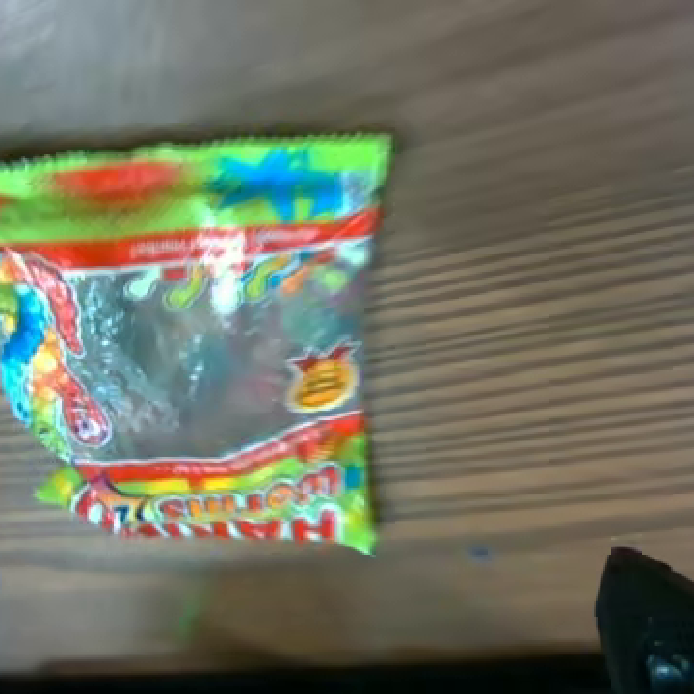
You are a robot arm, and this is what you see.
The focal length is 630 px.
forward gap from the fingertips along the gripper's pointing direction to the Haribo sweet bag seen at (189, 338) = 3.9 inches.
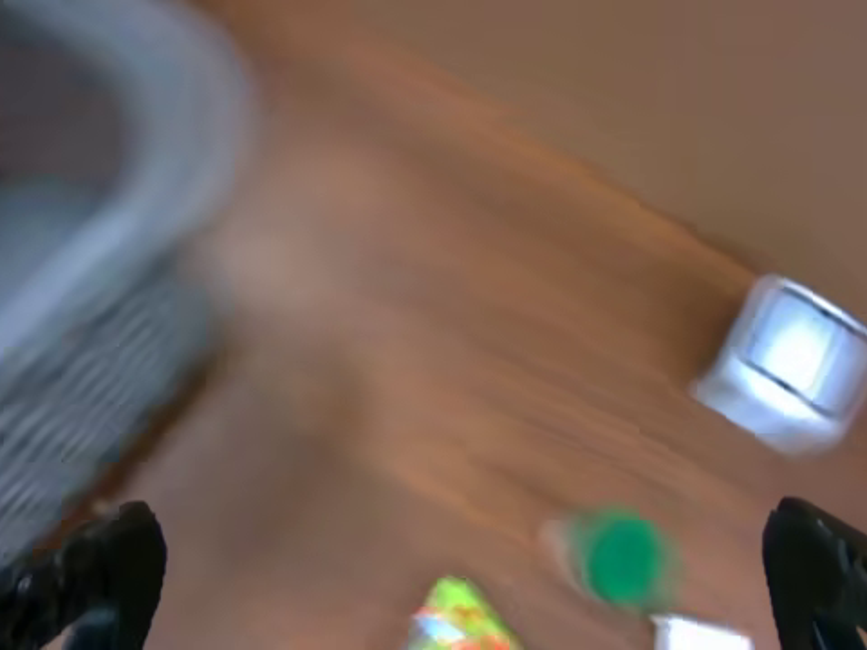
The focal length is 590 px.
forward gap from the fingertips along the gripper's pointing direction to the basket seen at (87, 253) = 5.0 inches.
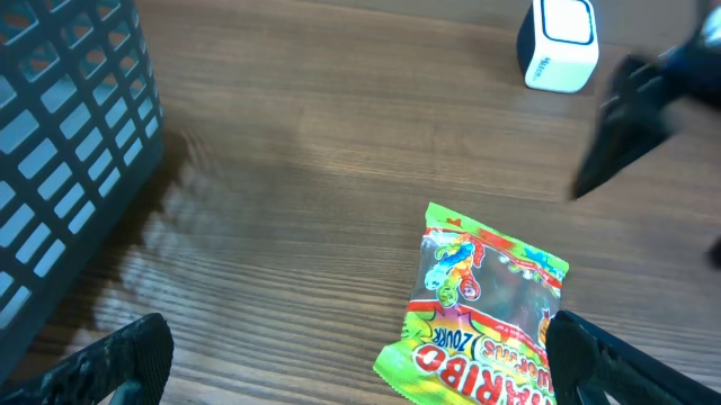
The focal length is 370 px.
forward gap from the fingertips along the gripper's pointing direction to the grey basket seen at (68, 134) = 6.6 inches.
